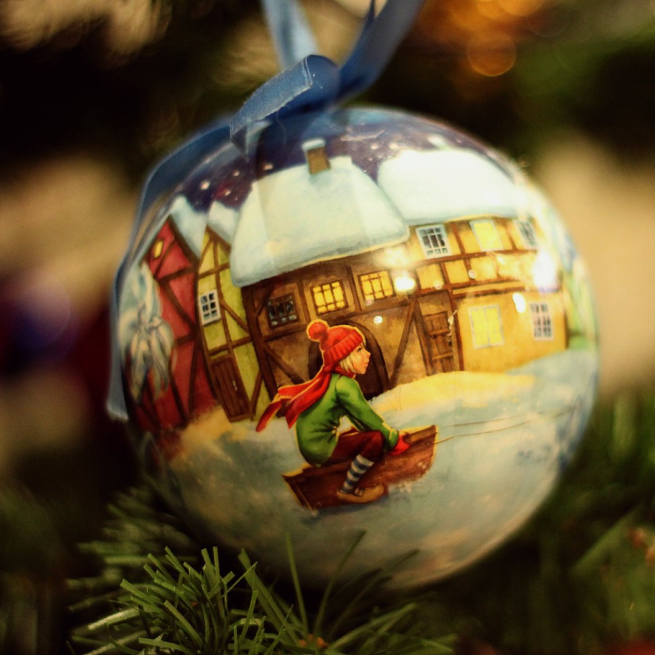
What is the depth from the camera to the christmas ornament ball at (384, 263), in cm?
39.1
